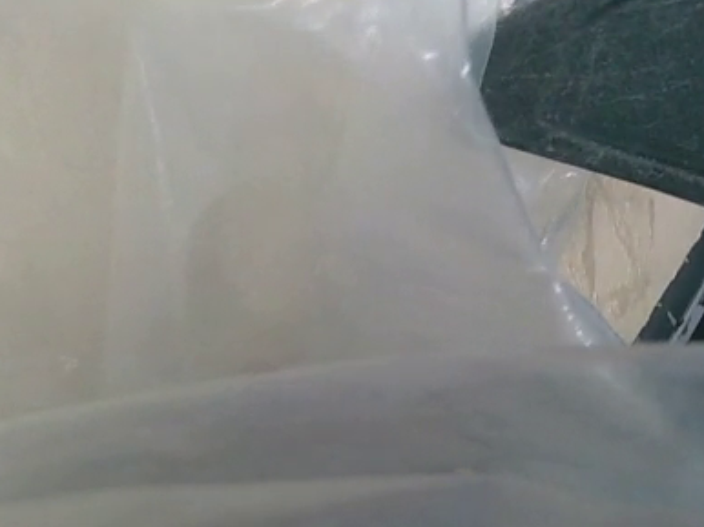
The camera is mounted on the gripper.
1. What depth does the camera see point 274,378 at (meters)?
Maybe 0.154 m.
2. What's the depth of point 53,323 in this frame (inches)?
That's 5.2 in.
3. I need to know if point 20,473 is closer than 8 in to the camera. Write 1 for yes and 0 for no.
1
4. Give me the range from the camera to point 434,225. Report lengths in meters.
Roughly 0.196 m from the viewpoint.
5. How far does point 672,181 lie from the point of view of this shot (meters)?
Roughly 0.093 m.
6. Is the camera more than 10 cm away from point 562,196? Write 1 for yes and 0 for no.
1
